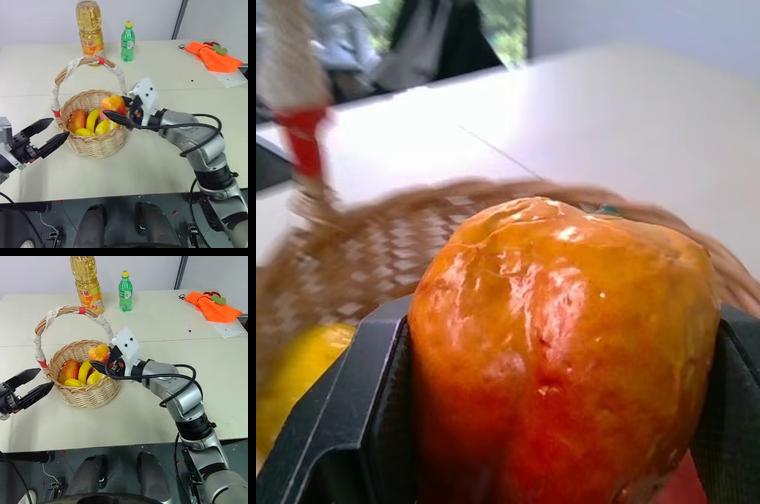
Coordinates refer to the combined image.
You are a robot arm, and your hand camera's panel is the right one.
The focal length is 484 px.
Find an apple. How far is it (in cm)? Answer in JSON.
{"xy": [563, 387], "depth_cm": 6.3}
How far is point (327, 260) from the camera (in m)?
0.232
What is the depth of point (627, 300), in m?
0.065
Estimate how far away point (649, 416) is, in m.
0.065
